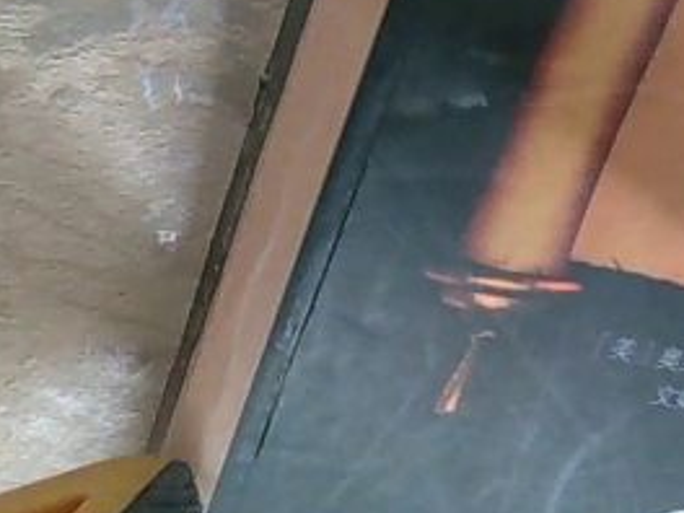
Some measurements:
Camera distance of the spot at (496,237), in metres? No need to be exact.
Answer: 0.10 metres
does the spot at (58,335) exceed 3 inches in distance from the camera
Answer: yes
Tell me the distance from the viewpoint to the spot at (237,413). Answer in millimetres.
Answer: 105 millimetres
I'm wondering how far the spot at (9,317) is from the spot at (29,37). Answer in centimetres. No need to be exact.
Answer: 3 centimetres
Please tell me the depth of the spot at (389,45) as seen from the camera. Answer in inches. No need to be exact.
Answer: 4 inches
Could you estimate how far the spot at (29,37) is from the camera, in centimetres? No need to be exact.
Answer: 10 centimetres
